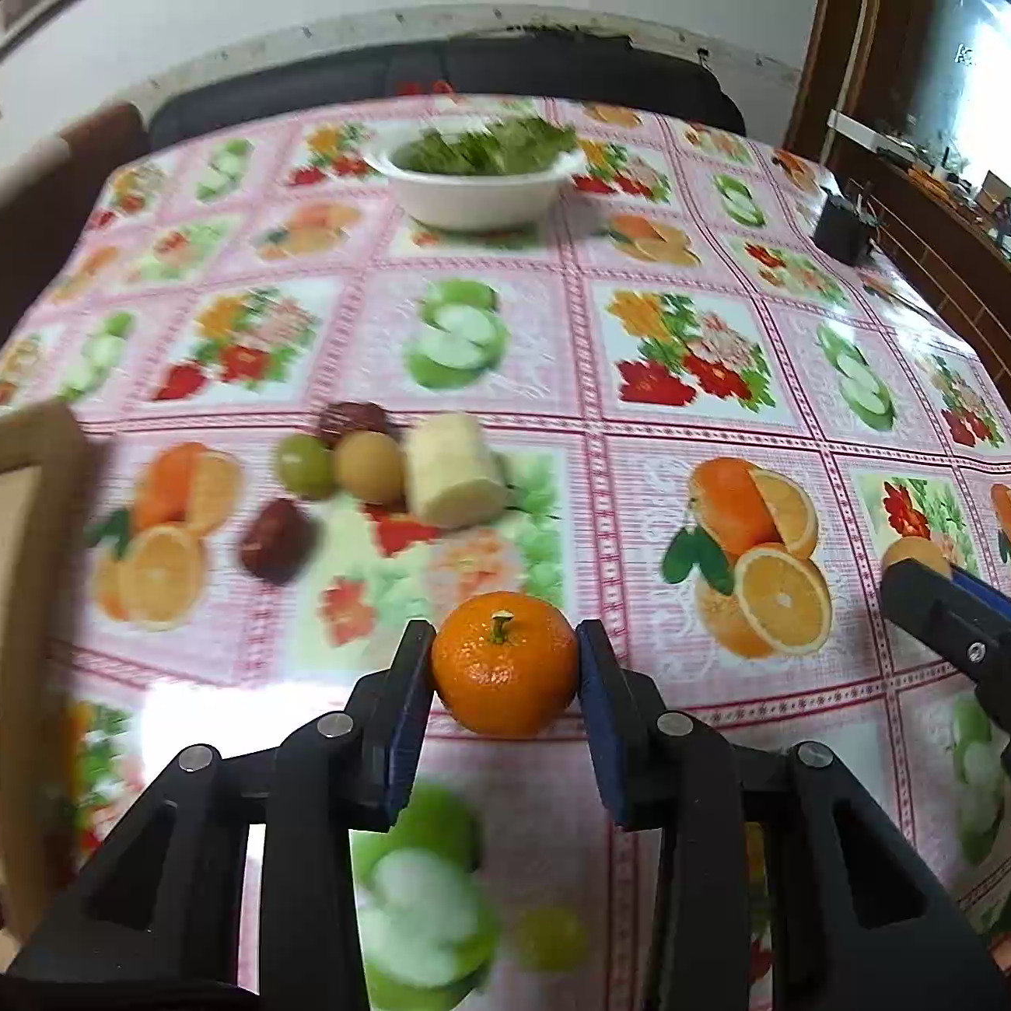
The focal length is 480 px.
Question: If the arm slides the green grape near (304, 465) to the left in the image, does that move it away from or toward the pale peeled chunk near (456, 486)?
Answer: Away from.

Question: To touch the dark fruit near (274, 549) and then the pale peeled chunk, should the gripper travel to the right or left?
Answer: Right.

